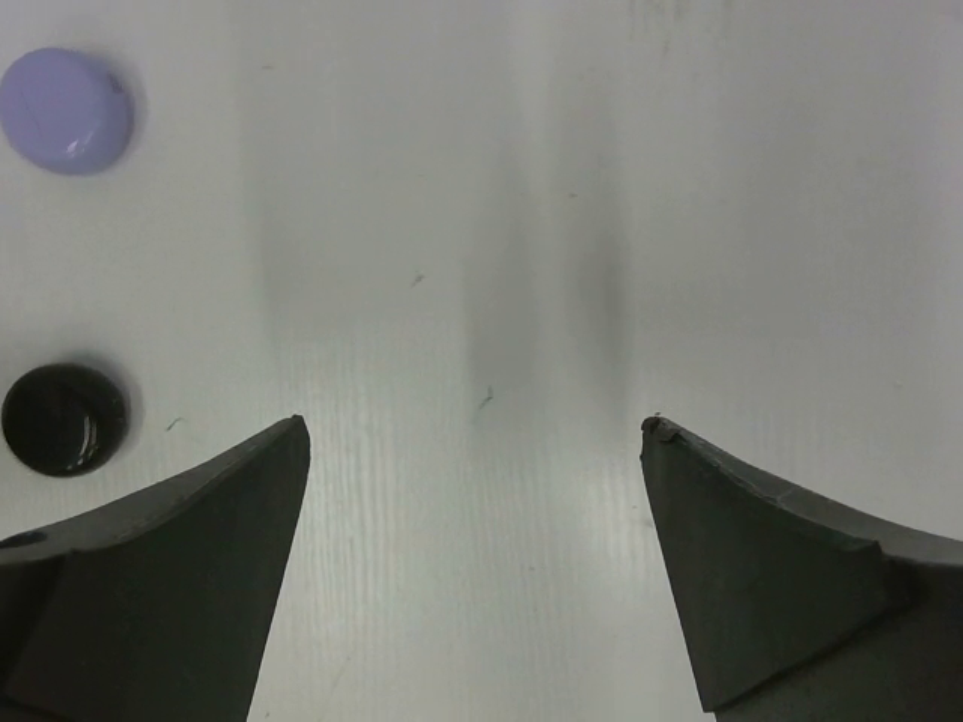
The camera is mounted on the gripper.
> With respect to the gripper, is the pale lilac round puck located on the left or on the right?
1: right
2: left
2
